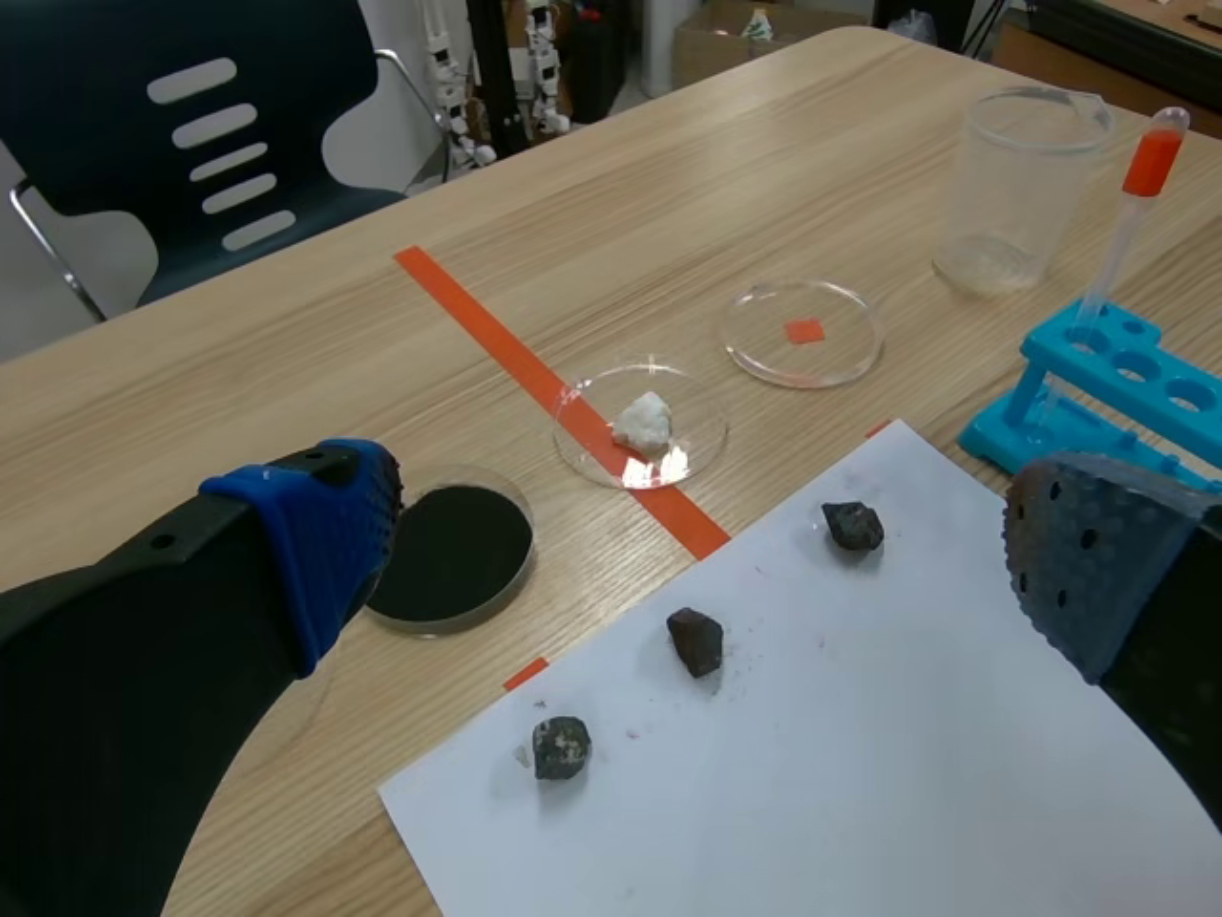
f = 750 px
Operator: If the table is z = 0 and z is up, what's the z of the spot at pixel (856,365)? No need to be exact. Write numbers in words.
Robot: zero centimetres
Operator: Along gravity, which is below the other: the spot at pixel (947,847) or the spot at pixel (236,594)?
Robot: the spot at pixel (947,847)
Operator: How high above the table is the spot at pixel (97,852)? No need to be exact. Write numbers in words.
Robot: twenty-two centimetres
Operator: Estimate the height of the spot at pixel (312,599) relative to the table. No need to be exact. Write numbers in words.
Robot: twenty-one centimetres
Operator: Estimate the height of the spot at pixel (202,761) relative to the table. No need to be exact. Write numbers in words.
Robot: twenty-one centimetres
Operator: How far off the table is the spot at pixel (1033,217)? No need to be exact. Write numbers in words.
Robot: five centimetres
